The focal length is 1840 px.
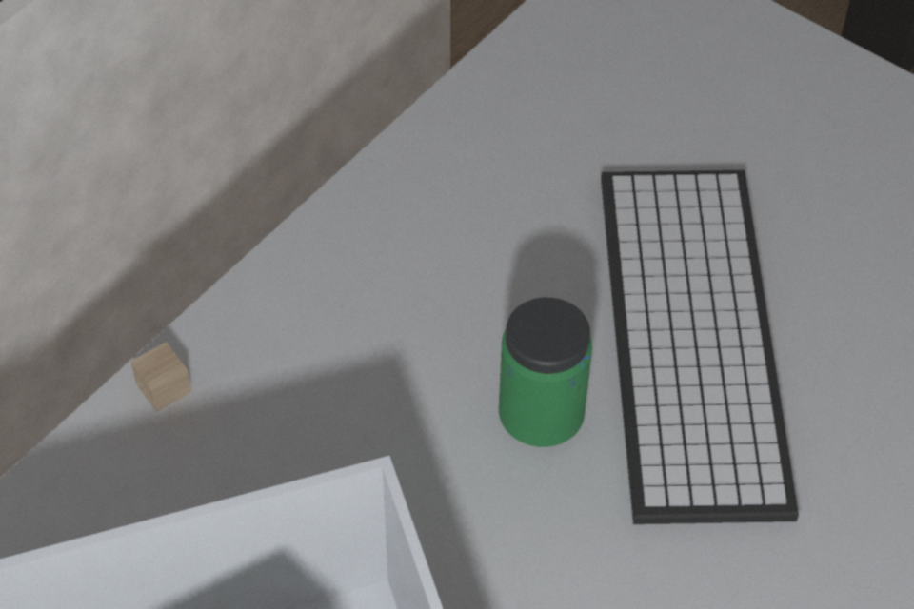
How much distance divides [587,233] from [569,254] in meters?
0.029

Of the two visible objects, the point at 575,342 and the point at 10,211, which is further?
the point at 10,211

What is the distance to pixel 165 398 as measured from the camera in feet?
4.947

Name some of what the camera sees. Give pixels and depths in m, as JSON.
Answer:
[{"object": "keyboard", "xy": [694, 350], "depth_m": 1.533}, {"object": "jar", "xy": [545, 372], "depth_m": 1.408}]

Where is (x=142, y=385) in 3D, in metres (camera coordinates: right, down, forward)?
(-0.259, 0.067, 1.511)

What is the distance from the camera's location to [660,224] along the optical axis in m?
1.618

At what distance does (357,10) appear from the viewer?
200.6 cm

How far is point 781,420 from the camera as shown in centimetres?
149.6

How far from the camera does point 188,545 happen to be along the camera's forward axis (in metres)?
1.287

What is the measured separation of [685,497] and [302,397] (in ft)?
1.070

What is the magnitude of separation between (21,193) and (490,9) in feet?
4.459

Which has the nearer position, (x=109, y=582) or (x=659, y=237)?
(x=109, y=582)

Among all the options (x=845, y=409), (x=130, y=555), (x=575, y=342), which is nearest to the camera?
(x=130, y=555)

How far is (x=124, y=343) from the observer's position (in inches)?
77.68

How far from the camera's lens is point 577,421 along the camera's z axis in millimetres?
1481

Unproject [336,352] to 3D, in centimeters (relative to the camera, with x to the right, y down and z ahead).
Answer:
(-10.2, 4.1, 155.1)

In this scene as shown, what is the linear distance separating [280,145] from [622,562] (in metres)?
0.770

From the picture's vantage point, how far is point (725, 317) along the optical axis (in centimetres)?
155.4
